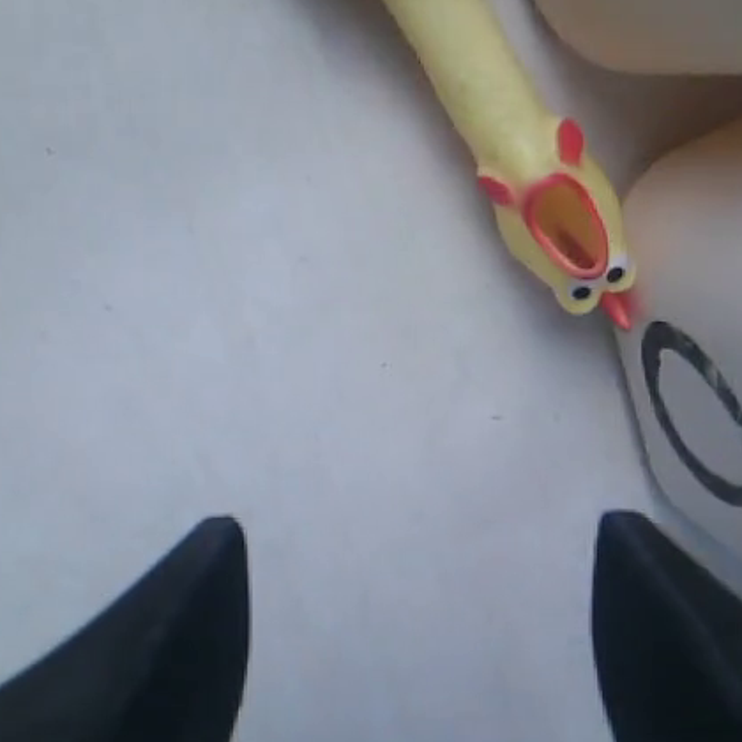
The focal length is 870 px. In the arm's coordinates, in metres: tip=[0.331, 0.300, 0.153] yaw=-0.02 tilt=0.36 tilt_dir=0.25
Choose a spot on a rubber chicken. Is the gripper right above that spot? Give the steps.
Rubber chicken: at (553, 200)
Spot straight below the gripper: (228, 310)
Gap right in the picture ≈ 0.089 m
Gap up in the picture ≈ 0.038 m
Picture right, in the arm's axes = (cos(yaw), sin(yaw)) = (cos(-0.02), sin(-0.02)) = (1.000, -0.020)
Picture up, in the arm's axes = (-sin(yaw), cos(yaw)) = (0.020, 1.000)
Move = gap right × picture right + gap up × picture up = 0.089 × (1.000, -0.020) + 0.038 × (0.020, 1.000) = (0.090, 0.036) m
Target = tip + move = (0.331, 0.300) + (0.090, 0.036) = (0.421, 0.336) m
Distance to move = √(0.090² + 0.036²) = 0.097 m
Lined up (within 0.02 m)? 0.097 ≥ 0.02, so no
